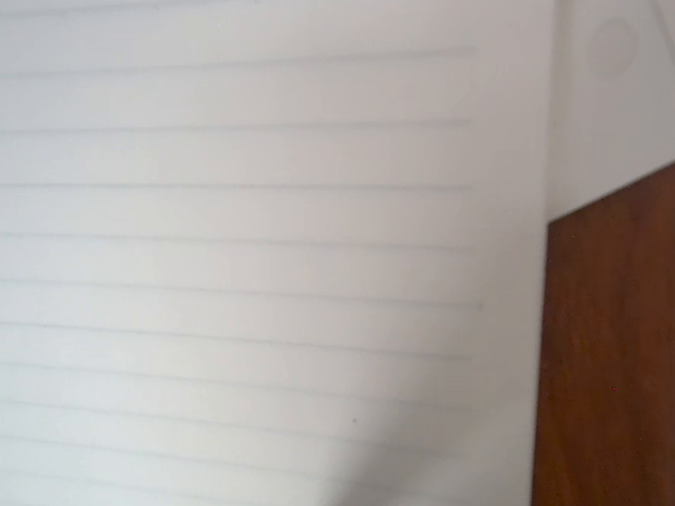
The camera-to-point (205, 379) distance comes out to 3.8 in.
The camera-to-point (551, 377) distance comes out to 2.9 in.
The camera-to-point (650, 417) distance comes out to 2.7 in.
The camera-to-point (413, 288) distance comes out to 3.1 in.
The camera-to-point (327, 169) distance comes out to 3.1 in.
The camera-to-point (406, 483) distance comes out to 3.4 in.
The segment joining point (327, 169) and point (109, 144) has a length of 1.4 in.
